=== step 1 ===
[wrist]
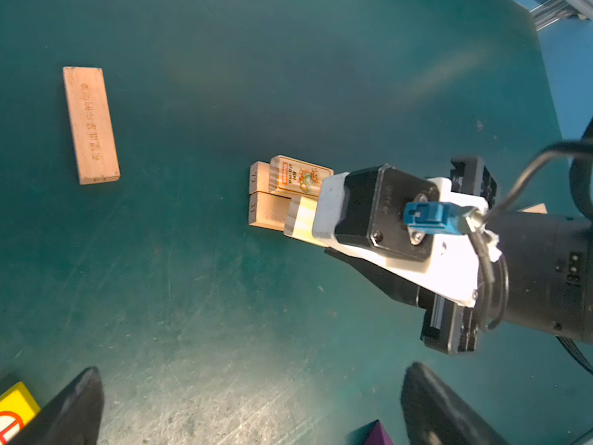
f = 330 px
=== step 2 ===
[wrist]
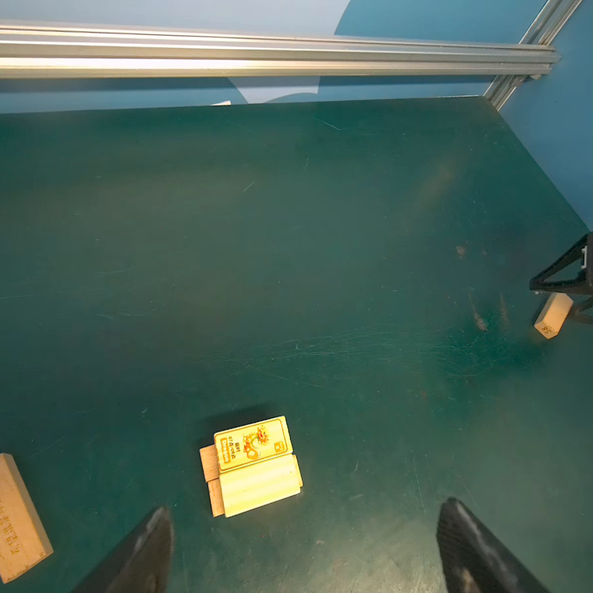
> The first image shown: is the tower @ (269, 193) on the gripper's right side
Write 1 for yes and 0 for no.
1
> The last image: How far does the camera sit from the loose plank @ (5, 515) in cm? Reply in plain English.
I'd say 22.5 centimeters.
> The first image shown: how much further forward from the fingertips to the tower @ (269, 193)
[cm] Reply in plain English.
About 19.1 centimeters.
